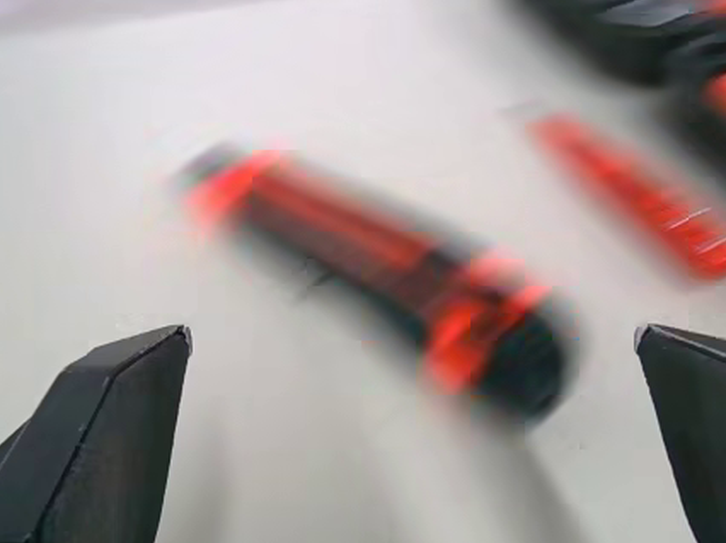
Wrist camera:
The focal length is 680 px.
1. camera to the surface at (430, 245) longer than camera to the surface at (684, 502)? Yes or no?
yes
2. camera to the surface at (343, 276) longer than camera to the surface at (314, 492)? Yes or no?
yes
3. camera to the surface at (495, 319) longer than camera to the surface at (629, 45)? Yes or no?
no
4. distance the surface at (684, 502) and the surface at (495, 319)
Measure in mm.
79 millimetres
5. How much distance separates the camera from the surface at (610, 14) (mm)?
282 millimetres
